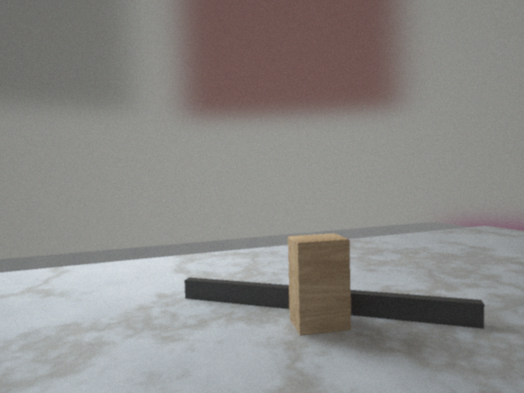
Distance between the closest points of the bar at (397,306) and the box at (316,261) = 0.004 meters
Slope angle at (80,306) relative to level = 0°
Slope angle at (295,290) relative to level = 90°
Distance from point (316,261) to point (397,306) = 0.090 meters
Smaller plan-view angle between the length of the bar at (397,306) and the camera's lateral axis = 19°
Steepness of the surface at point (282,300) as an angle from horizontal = 90°
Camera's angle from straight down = 87°
